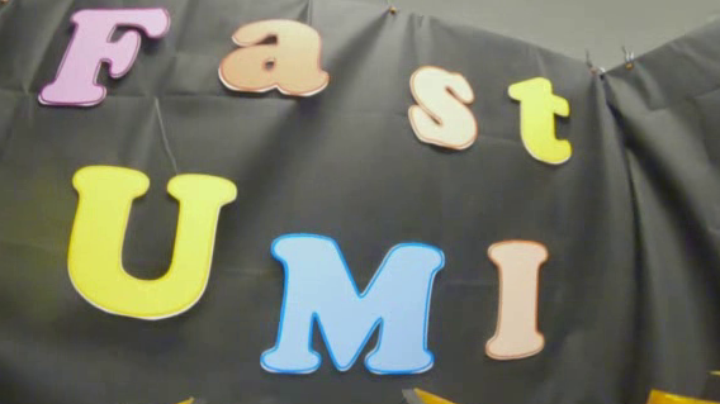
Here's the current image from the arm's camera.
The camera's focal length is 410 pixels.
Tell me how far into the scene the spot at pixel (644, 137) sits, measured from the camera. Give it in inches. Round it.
40 in.
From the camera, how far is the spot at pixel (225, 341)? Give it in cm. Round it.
69 cm.
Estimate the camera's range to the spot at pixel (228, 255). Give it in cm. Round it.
The camera is 75 cm from the spot at pixel (228, 255).
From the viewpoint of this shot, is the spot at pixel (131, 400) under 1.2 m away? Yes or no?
yes
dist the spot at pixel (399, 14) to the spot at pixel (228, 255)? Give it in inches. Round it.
Around 35 in.
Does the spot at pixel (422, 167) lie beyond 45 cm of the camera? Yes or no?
yes
